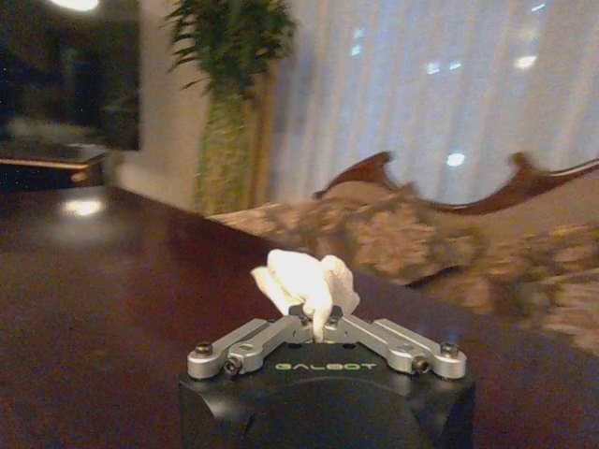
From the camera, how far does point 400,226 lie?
138.7 cm

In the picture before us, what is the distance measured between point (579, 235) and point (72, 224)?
1.403m

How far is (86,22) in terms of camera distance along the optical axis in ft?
6.813

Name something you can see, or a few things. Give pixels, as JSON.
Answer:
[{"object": "paper wad", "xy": [303, 281]}]

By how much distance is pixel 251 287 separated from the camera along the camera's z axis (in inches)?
16.66

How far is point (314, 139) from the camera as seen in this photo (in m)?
2.668

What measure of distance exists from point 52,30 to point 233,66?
3.444 ft

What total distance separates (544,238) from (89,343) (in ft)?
4.549

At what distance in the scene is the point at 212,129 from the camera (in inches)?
85.13

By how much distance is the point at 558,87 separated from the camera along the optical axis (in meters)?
1.833

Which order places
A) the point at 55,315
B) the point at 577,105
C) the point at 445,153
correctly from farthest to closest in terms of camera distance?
the point at 445,153, the point at 577,105, the point at 55,315

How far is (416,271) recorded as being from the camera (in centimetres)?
131.2

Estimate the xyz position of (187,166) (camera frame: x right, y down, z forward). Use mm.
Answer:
(-883, -489, 3004)

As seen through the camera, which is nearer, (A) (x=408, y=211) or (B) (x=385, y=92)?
(A) (x=408, y=211)

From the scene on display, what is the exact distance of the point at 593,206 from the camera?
4.182ft

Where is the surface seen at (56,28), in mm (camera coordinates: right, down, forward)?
(-1342, -1115, 2041)

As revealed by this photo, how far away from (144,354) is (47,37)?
8.067 feet
